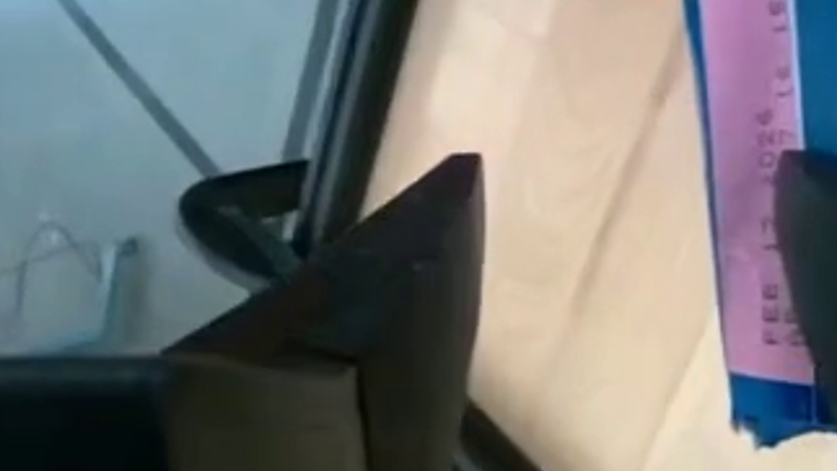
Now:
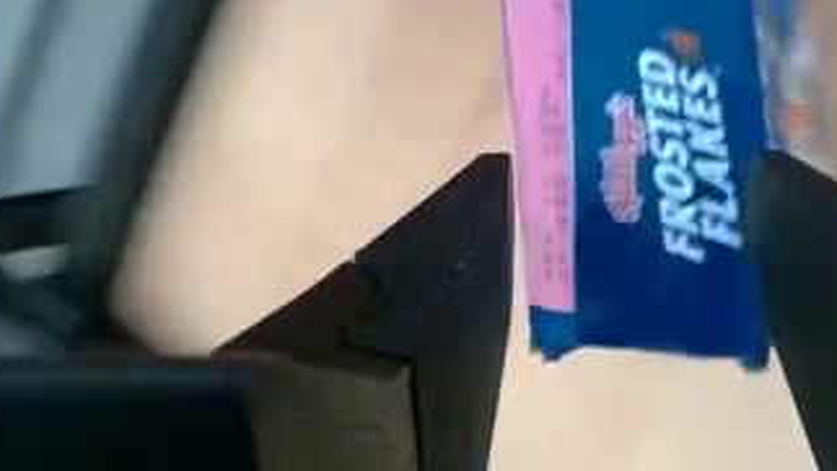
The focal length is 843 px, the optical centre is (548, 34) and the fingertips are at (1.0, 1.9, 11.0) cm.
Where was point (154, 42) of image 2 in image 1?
[364, 33]
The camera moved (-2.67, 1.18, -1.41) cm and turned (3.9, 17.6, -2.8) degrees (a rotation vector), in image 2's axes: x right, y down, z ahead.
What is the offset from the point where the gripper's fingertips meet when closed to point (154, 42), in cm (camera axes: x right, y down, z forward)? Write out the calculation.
Same point in image 1: (364, 33)
Lens distortion: small
Without the rotation = (364, 33) rotated by (-3.9, -17.6, 2.8) degrees = (61, 77)
Parallax in x = 61 - 154 = -93 px
Pixels from centre = 61 - 548 = -487 px
Depth = (focal length * move right - pixels from centre * move ahead) / parallax = (843 * (-2.67) - (-487) * (-1.41)) / (-93) = (-2250.81 - 686.67) / (-93) = -2937.48 / (-93) = 31.6 cm
Right of the camera = (x - centre x) * depth / focal length = (154 - 548) * 31.6 / 843 = -14.8 cm
Down from the camera = (y - centre y) * depth / focal length = (42 - 34) * 31.6 / 843 = 0.3 cm
From the fingertips = (right, down, depth) - fingertips = (-14.8, 0.3, 31.6) - (1.0, 1.9, 11.0) = (-15.8, -1.6, 20.6) cm
Between the fingers? no
